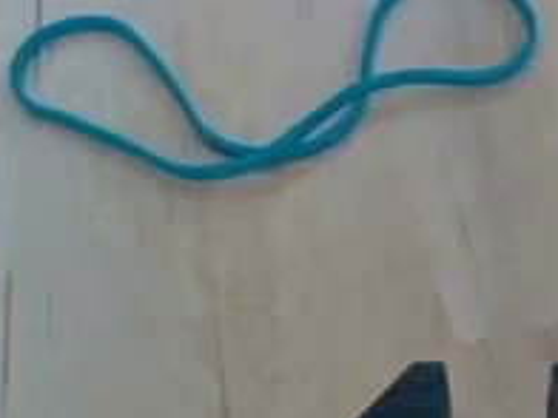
Distance of the surface at x=399, y=1 from the lens? No need to be exact. Around 224 mm.
how far between the surface at x=323, y=382 and the surface at x=29, y=106
No need to be exact. Around 98 mm.
The surface at x=323, y=382: less than 120 mm from camera? Return a boolean. False
Which lies at a shorter distance from the camera: the surface at x=29, y=106 or the surface at x=362, y=228? The surface at x=362, y=228.
At what distance from the camera does the surface at x=417, y=277 appear? No need to be exact. Around 181 mm.
What's the distance to the surface at x=288, y=109 from the camera position? No need to be exact. Around 211 mm.
Tell me how far into the scene the surface at x=44, y=180 sits, measured from the camera. No need to be exact. Around 212 mm.
Between the surface at x=399, y=1 and the surface at x=288, y=109, how far is it? No need to be exact. Around 41 mm.
